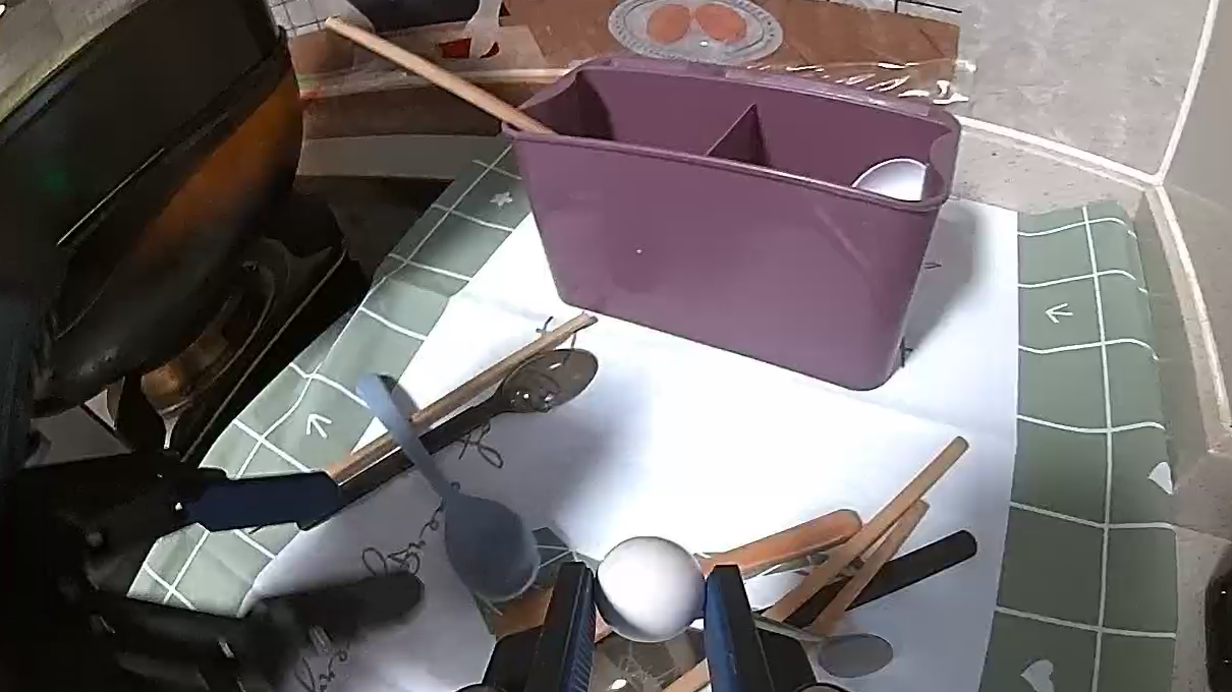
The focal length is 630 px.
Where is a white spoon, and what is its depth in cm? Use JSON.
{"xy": [651, 587], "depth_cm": 11.5}
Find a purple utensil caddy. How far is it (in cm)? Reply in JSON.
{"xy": [735, 249], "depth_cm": 24.5}
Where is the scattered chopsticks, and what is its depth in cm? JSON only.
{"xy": [868, 544], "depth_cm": 23.0}
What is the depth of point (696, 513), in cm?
25.3
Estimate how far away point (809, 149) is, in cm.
26.7
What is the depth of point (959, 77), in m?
0.299
